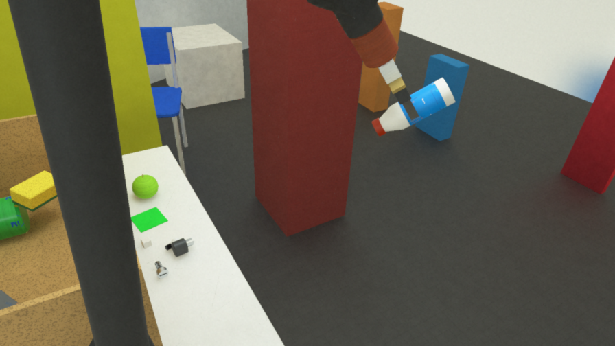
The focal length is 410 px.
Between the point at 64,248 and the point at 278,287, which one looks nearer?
the point at 64,248

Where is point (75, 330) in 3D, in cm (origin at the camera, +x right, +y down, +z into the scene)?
(-32.7, 22.2, 57.2)

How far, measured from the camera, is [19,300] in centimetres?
77.8

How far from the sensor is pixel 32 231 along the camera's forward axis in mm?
933

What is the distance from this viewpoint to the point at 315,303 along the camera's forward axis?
1.871 m

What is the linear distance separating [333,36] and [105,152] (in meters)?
1.510

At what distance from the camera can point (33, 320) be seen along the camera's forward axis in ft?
1.735

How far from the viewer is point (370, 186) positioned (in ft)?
8.689

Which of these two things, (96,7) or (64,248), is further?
(64,248)

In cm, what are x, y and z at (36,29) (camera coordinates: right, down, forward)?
(-19.1, -10.1, 28.4)

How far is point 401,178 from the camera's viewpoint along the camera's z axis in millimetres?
2740

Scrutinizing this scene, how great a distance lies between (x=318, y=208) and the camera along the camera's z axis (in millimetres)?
2237

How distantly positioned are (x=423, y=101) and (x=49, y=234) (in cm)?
86.5

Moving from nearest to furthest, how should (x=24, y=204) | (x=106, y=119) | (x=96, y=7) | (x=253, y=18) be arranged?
(x=96, y=7), (x=106, y=119), (x=24, y=204), (x=253, y=18)

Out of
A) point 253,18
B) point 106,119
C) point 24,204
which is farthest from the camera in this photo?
point 253,18

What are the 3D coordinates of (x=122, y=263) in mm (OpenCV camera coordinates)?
(-190, 93, 416)

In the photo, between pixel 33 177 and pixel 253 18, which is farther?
pixel 253 18

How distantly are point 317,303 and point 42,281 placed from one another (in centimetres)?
126.2

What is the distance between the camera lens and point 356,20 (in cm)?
56.2

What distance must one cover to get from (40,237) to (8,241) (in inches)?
2.46

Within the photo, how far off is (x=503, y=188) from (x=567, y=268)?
27.62 inches

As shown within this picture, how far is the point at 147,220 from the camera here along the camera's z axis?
0.979m

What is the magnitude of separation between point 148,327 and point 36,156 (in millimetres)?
606
